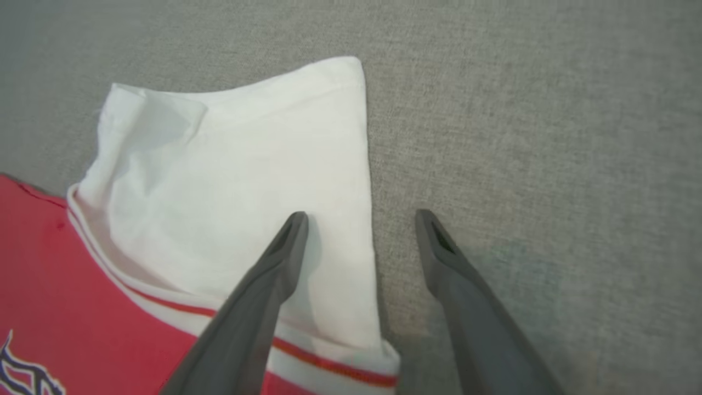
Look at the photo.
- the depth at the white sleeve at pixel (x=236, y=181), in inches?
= 4.7
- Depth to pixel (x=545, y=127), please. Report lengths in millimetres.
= 95
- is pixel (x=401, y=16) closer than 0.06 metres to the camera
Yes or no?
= No.
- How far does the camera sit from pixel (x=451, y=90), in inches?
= 4.2
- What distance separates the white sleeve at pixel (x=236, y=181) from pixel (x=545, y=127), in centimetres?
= 12.4
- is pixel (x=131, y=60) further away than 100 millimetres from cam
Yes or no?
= Yes.
